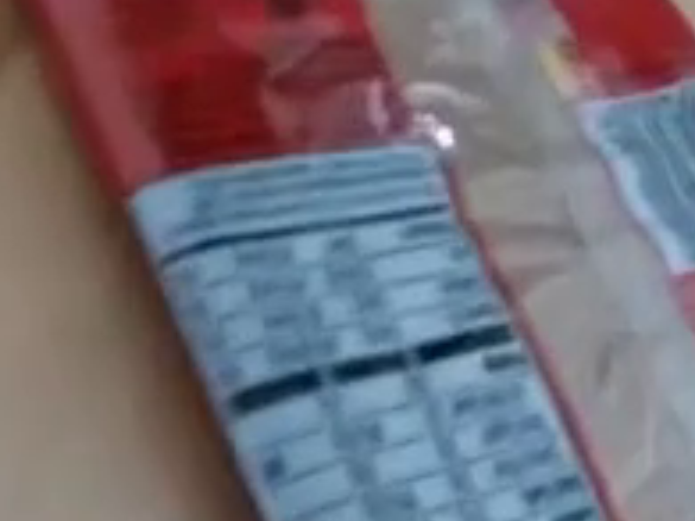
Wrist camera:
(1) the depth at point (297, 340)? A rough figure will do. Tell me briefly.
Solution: The camera is separated from point (297, 340) by 10 centimetres.
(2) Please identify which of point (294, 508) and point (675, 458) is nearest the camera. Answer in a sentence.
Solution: In the depth comparison of point (294, 508) and point (675, 458), the closer one is point (294, 508).
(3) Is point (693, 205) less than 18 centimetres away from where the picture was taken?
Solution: Yes
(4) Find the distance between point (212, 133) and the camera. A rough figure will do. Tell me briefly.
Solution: The scene depth at point (212, 133) is 11 centimetres.
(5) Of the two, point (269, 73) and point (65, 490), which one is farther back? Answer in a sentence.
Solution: Of point (269, 73) and point (65, 490), the one sitting further away is point (269, 73).
